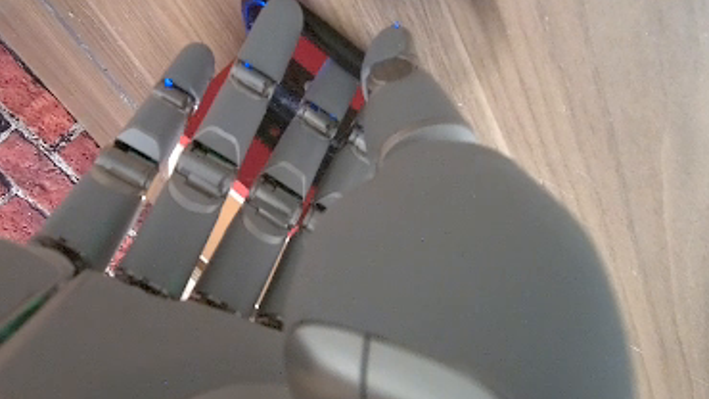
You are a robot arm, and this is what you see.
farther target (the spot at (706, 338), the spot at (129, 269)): The spot at (706, 338)
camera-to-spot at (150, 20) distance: 28.4 centimeters
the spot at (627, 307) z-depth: 24.4 centimeters
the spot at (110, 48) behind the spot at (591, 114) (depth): 17.4 centimeters
